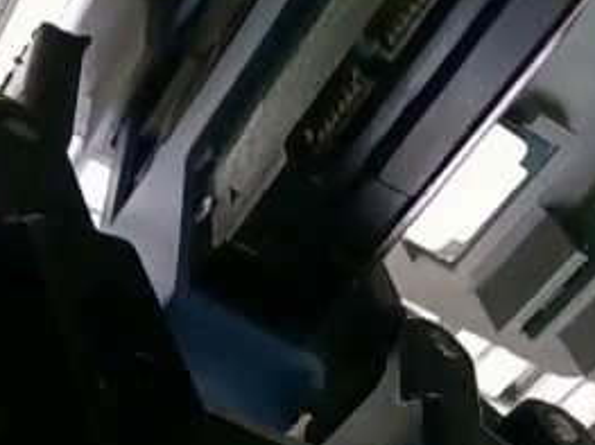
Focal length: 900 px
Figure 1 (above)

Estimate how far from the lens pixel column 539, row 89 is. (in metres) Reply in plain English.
Estimated at 0.262 meters.

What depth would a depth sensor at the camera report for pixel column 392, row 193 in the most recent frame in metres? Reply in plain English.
0.104 meters from the camera.

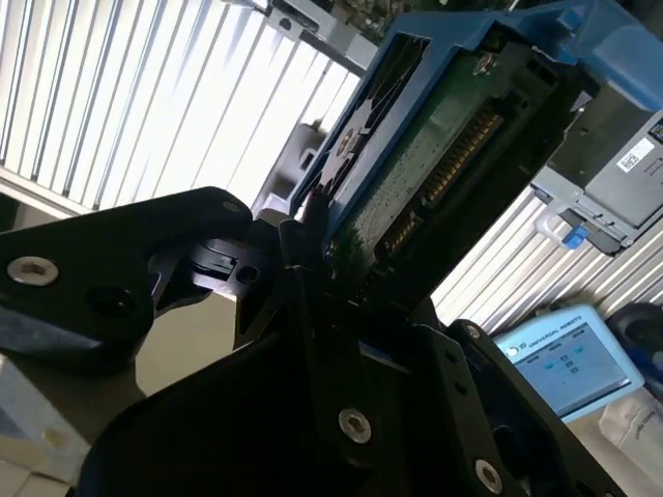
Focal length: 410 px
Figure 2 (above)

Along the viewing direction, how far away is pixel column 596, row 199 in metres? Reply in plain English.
It's 0.333 meters away.

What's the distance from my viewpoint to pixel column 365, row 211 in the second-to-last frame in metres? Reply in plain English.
0.106 meters, roughly.

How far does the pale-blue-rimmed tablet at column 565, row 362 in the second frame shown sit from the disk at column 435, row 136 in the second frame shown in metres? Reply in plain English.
roughly 0.633 meters

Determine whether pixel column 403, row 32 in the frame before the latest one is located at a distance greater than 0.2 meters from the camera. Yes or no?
no

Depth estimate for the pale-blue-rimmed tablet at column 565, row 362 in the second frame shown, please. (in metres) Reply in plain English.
0.607 meters, roughly.

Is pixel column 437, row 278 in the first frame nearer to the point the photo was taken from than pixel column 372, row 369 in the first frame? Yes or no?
no

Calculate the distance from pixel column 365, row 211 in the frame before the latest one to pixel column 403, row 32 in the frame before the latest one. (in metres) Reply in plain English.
It's about 0.021 meters.

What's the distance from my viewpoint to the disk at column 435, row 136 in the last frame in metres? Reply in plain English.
I'd say 0.103 meters.

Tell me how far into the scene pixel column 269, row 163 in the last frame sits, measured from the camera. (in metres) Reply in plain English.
About 0.505 meters from the camera.

